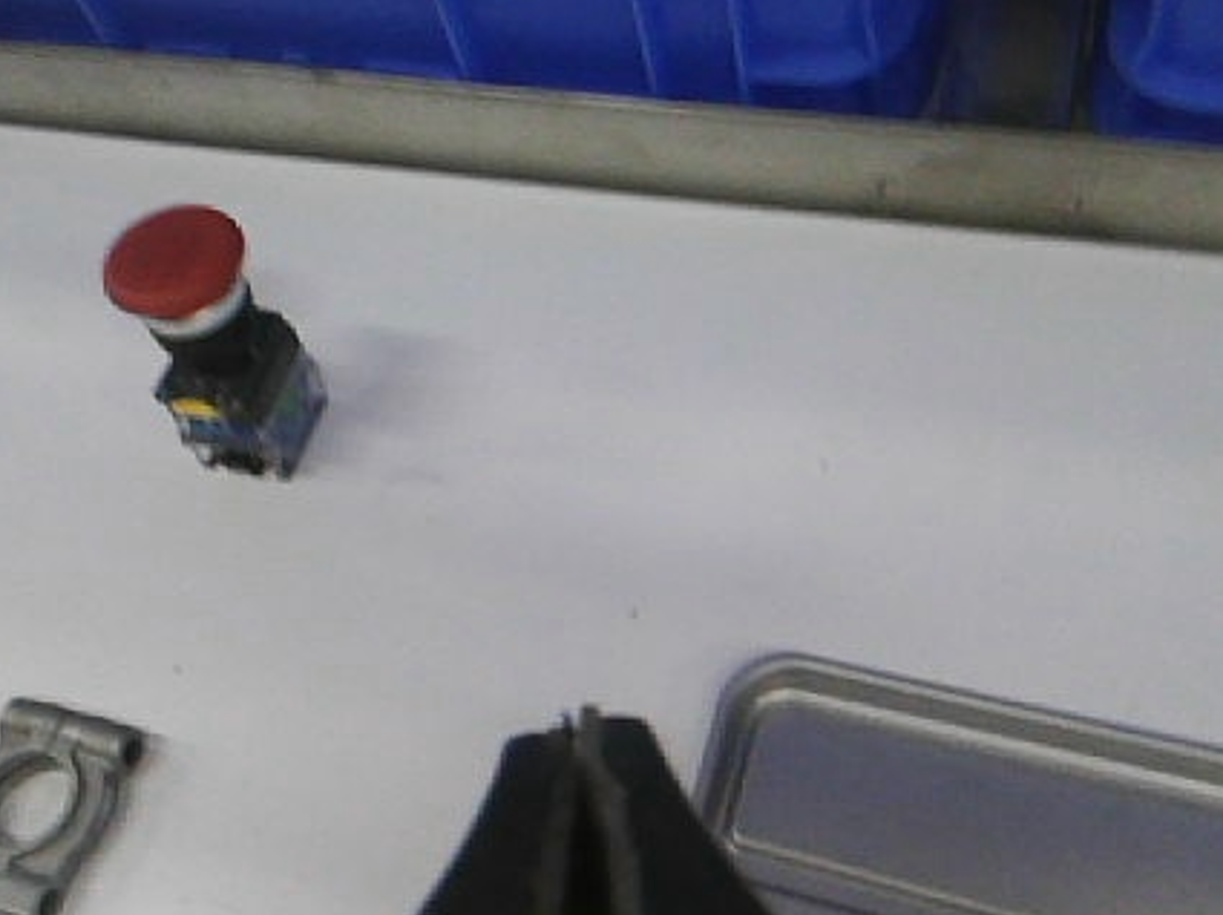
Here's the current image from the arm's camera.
The real-world width of the red button is close to 0.037 meters.
From the lens, the red button is about 0.370 meters away.
